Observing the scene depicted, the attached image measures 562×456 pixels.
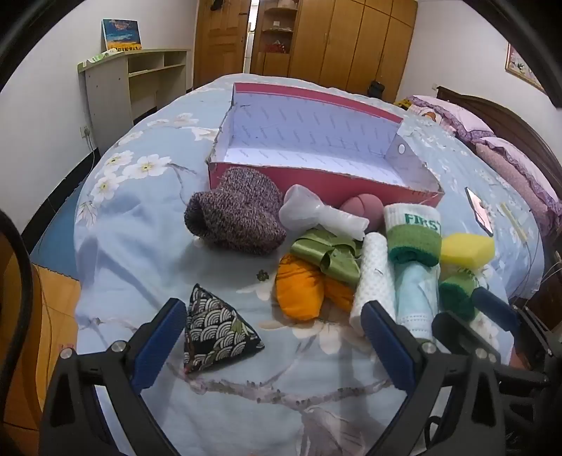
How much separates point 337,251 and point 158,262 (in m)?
0.137

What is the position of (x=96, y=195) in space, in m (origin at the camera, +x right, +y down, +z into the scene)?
(-0.226, -0.058, 0.204)

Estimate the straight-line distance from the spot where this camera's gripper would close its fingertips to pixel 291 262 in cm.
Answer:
3.2

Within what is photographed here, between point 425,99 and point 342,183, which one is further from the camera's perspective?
point 425,99

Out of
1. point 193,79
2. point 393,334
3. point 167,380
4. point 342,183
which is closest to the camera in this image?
point 393,334

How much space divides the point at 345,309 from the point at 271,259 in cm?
7.1

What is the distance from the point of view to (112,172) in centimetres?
22.2

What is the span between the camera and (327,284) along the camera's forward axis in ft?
0.462

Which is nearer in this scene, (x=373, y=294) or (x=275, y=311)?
(x=373, y=294)

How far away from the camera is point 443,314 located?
0.294 feet

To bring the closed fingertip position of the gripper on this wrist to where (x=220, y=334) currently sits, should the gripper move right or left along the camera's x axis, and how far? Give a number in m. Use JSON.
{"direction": "left", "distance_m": 0.027}

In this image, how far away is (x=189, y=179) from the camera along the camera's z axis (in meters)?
0.225

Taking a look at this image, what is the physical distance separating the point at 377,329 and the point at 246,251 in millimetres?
112

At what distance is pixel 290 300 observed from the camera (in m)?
0.133

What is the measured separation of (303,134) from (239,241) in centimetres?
24.7

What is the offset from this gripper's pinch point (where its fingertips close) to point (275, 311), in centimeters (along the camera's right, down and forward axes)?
(0.3, 1.6, 1.6)

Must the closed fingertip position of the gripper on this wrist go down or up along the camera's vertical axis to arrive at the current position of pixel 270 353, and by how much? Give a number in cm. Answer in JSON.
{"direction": "down", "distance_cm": 3.4}

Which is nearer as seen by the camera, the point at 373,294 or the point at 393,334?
the point at 393,334

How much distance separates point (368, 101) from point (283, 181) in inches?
52.46

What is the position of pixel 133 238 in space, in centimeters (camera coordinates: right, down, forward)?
(-12.4, -0.2, 16.4)

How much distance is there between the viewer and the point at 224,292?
0.153 meters

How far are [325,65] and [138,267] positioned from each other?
3108mm

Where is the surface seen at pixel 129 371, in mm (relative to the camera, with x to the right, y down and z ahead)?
(-51, 47, 54)

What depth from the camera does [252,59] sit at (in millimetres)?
2250

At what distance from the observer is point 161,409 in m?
0.082

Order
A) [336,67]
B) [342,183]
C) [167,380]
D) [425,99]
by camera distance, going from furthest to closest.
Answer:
[336,67]
[425,99]
[342,183]
[167,380]

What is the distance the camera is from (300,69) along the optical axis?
2141 mm
